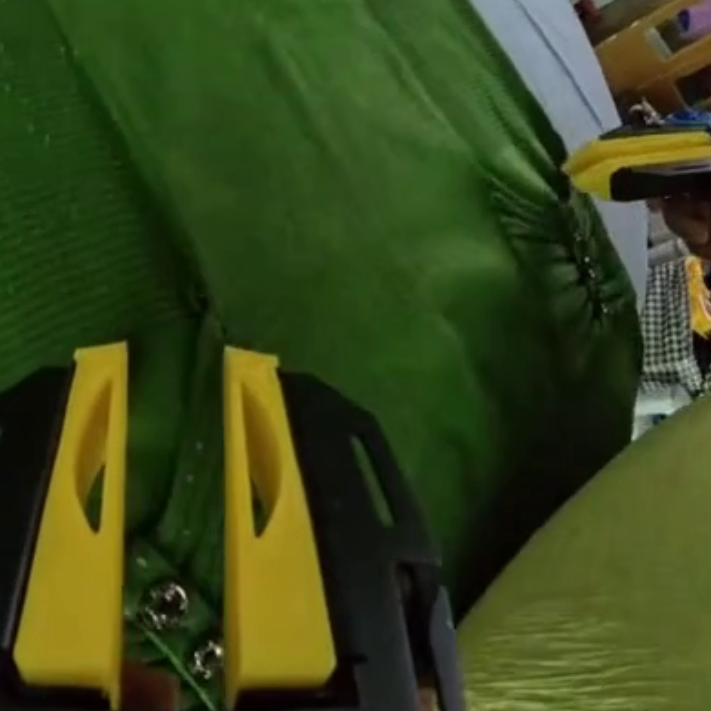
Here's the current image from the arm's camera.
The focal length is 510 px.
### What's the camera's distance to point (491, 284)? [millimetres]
roughly 276 mm

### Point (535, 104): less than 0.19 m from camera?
no

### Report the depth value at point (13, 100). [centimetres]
roughly 13.3 cm

